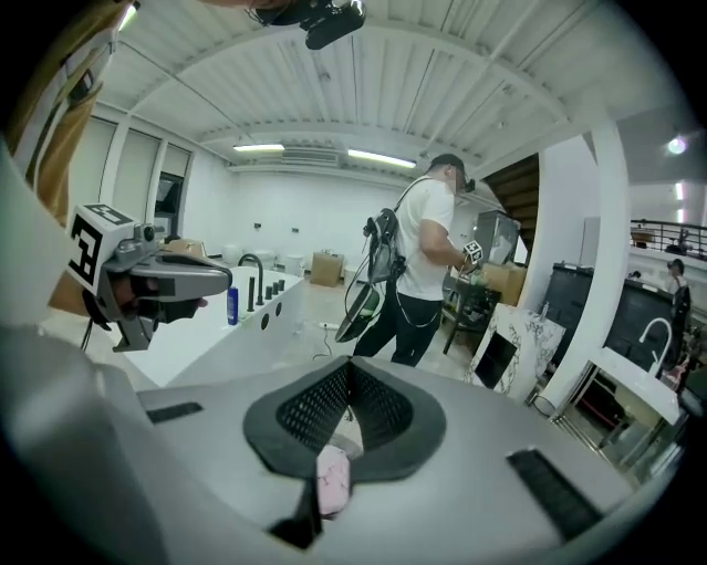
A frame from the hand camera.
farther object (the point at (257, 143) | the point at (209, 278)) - the point at (257, 143)
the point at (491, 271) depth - 1.67 m
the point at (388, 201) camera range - 3.68 m
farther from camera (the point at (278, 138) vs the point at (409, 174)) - the point at (409, 174)
